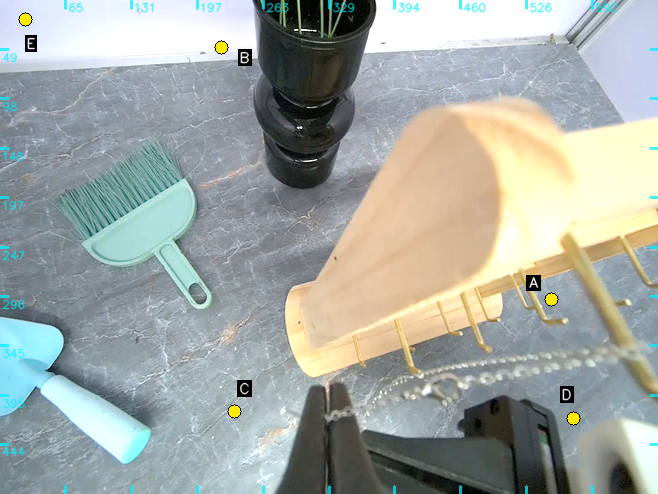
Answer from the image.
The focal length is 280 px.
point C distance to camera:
27 cm
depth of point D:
32 cm
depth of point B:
41 cm
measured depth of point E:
33 cm
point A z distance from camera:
36 cm
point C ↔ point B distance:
46 cm
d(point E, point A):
74 cm
